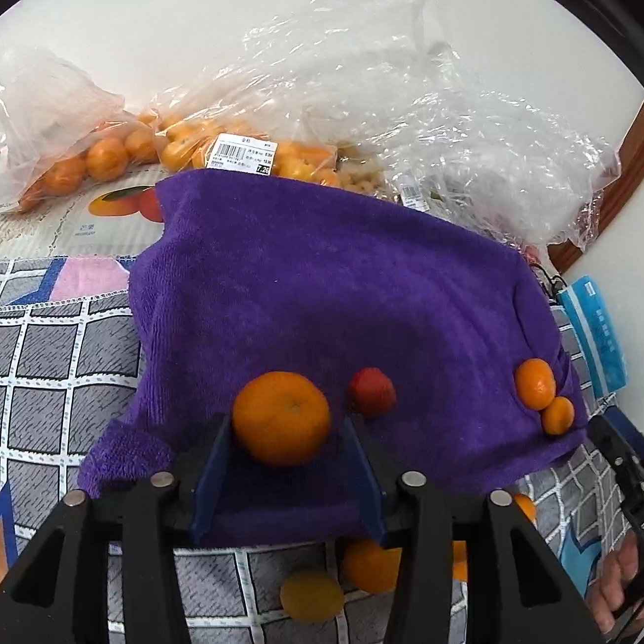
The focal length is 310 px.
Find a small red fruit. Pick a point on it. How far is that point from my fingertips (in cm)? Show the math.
Where the fingertips would meet: pixel (285, 423), depth ≈ 13.1 cm
Small red fruit: pixel (370, 390), depth ≈ 14.3 cm
Forward = object depth − fingertip depth = 14.3 − 13.1 = 1.2 cm
Right of the fingertips ≈ 4.1 cm
Down from the fingertips ≈ -1.3 cm
Total distance = √(forward² + right² + down²) = √(1.2² + 4.1² + (-1.3)²) = 4.5 cm
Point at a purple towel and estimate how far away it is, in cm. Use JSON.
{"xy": [266, 273], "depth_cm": 18.3}
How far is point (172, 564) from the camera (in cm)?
5.0
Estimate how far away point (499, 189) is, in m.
0.21
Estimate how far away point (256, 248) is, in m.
0.18
